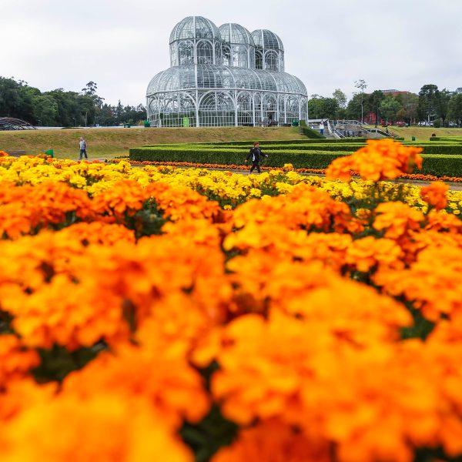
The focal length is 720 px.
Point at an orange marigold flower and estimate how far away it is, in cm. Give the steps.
Pixel: (146, 379)
Edge pixels: (72, 373), (205, 391)
Apparent span = sqrt((205 - 72)**2 + (391 - 373)**2) = 134 px
Physical span ~ 6.5 cm
Distance = focal length * physical span / apparent span = 720 * 6.5 / 134 = 34.9 cm
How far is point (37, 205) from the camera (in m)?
0.38
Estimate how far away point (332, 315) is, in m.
0.35
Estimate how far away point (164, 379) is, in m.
0.35
